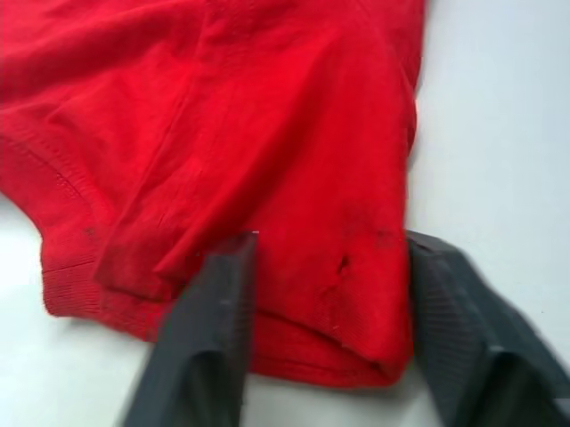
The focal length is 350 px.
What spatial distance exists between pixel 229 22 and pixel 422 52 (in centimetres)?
7.3

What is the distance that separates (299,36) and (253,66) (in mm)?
19

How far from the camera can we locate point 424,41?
0.136 m

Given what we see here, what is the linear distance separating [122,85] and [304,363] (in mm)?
116

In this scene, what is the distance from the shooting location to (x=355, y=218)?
0.089 metres

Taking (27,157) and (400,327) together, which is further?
(27,157)

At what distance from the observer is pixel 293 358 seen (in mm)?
85

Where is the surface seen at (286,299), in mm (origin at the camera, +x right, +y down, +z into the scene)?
(0, 21, 86)

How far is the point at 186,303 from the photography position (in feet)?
0.211

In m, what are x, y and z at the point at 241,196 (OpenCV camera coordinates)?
(-0.012, -0.005, 0.097)

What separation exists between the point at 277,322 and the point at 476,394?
1.76 inches

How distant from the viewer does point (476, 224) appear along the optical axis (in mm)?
100

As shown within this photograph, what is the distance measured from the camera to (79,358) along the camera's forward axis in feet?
0.336

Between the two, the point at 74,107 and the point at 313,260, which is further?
the point at 74,107

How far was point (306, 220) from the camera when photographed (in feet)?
0.307

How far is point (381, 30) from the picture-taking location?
0.118 meters

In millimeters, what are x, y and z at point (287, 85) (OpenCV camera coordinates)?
(1, -40, 111)

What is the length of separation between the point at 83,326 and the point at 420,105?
5.27 inches

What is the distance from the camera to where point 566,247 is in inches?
3.62

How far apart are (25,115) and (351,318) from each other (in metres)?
0.132

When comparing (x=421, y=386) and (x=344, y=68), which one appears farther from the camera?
(x=344, y=68)
